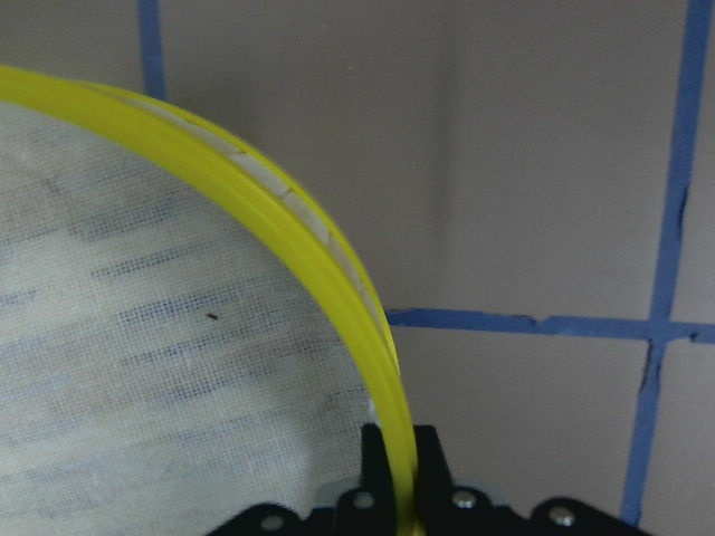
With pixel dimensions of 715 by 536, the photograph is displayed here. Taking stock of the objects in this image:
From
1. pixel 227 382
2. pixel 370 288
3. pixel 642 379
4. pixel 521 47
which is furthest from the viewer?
pixel 642 379

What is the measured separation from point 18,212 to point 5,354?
0.157ft

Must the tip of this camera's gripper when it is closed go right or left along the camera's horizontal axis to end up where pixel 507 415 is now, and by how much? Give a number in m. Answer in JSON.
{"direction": "right", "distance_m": 0.062}

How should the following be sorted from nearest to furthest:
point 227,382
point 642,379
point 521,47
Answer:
point 227,382
point 521,47
point 642,379

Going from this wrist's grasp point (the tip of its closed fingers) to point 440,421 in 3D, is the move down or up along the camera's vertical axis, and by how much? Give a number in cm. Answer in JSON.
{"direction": "down", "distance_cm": 2.1}

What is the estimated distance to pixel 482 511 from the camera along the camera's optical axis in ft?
0.358

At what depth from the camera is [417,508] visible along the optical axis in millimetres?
128

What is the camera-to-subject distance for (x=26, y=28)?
0.802 ft

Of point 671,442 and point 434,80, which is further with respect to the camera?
point 671,442

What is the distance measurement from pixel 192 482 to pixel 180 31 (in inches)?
7.62

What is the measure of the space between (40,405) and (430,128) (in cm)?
18.6

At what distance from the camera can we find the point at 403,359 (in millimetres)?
261

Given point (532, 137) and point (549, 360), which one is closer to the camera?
point (532, 137)

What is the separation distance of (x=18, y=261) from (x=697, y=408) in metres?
0.295

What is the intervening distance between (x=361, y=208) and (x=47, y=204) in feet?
0.444

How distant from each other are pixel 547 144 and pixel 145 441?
202 mm

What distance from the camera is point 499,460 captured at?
0.267 meters

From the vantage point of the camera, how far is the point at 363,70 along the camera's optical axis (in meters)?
0.234

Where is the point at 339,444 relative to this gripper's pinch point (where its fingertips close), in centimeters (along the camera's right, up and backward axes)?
(-1.9, 0.4, -0.1)

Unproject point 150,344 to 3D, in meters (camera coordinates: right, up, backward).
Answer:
(-0.067, -0.025, -0.161)

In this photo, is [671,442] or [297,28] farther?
[671,442]

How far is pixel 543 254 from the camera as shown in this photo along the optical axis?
24.2 cm

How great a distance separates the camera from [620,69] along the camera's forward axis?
8.82 inches

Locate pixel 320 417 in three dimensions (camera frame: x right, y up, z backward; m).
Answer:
(-0.014, -0.048, -0.161)

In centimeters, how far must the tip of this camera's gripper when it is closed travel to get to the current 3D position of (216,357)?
6.5

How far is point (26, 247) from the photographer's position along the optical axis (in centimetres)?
15.0

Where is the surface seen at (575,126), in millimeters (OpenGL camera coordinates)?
(95, 62, -231)
